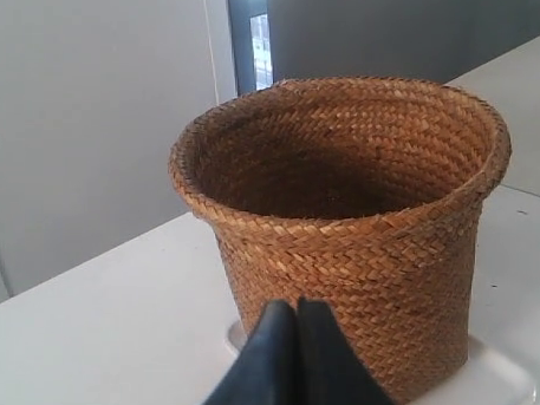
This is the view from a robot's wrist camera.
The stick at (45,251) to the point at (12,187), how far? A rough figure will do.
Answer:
Not visible.
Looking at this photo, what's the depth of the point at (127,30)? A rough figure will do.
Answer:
109 cm.
